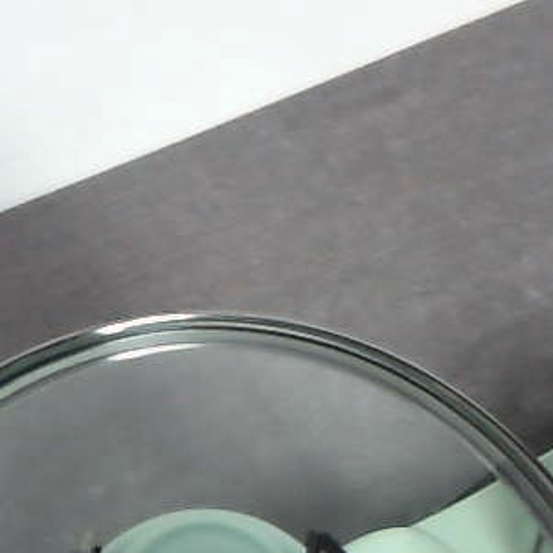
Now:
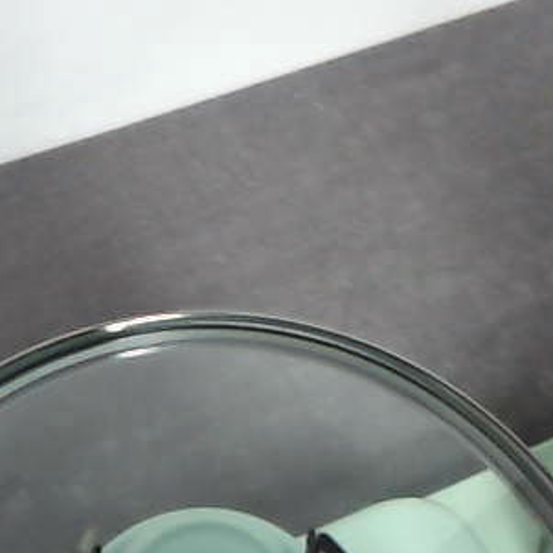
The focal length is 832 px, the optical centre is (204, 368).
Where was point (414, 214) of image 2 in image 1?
[385, 241]
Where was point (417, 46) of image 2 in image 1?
[378, 77]
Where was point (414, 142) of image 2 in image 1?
[380, 170]
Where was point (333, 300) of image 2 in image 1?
hidden
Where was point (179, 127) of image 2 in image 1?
[149, 173]
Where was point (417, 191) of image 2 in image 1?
[387, 219]
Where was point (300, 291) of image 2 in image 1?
hidden
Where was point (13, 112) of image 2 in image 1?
out of view
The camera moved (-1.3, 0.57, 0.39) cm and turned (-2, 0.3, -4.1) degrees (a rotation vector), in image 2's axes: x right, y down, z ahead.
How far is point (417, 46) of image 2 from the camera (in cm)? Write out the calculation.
Same point in image 1: (378, 77)
Lens distortion: small
Corrected for the turn = (378, 77) rotated by (2, -0.3, 4.1) degrees = (397, 58)
Shift in x = 397 − 417 = -20 px
Pixels from centre = 397 − 204 = 193 px
Depth = (focal length × move right − pixels from centre × move ahead) ÷ shift = (832 × (-1.3) − 193 × 0.39) ÷ (-20) = (-1081.6 − 75.27) ÷ (-20) = -1156.87 ÷ (-20) = 57.8 cm
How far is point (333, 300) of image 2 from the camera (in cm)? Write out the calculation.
Same point in image 1: hidden, so can't triangulate
Depth ≈ 48.4 cm
